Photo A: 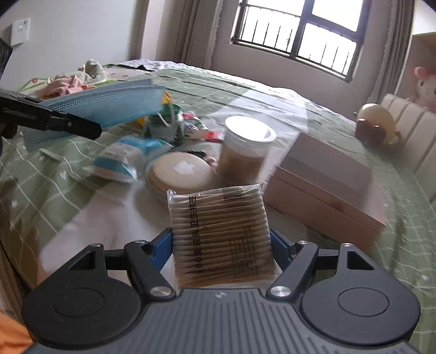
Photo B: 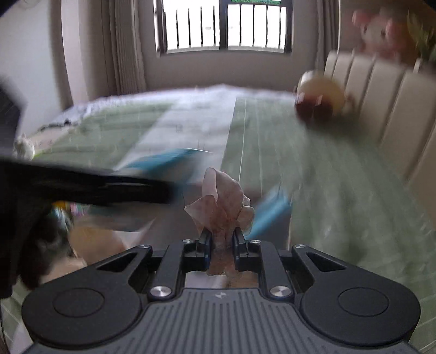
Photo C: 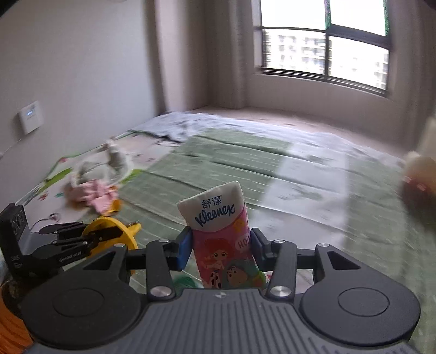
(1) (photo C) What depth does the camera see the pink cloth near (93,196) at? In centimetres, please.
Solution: 68.6
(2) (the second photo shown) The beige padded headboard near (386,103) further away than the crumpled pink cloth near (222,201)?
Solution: yes
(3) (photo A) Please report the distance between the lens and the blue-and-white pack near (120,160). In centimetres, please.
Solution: 25.7
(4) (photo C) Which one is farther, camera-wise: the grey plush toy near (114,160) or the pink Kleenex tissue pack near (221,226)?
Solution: grey plush toy
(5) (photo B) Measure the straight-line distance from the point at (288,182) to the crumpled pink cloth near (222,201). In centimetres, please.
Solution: 33.9
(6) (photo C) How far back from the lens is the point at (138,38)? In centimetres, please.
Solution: 122.5
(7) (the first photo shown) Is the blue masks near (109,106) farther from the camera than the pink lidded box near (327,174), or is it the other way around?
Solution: pink lidded box
